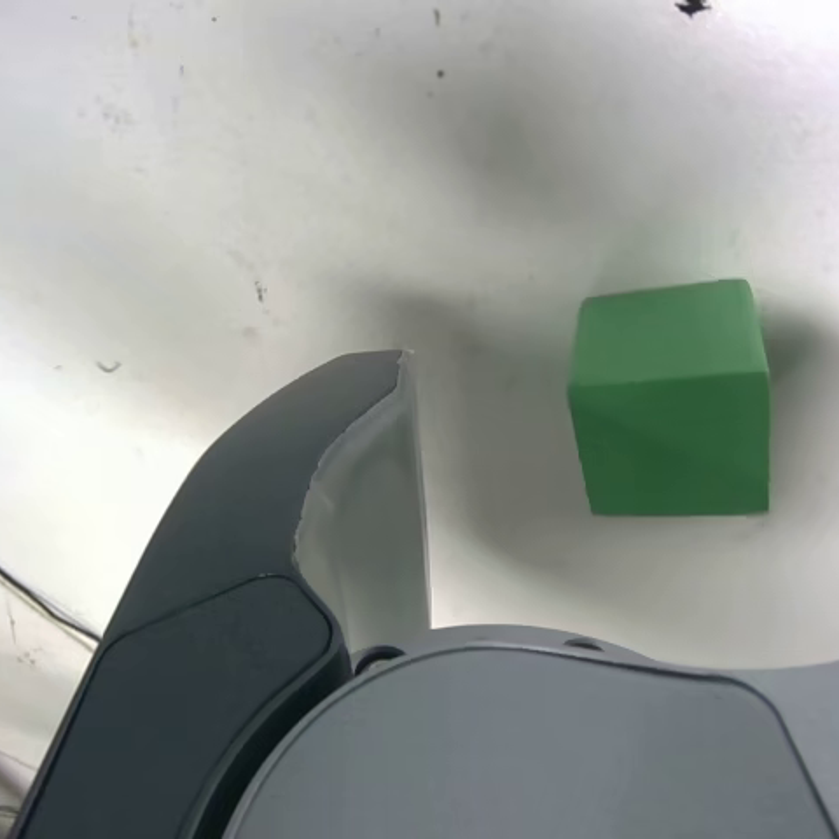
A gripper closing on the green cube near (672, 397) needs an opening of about 4 cm.
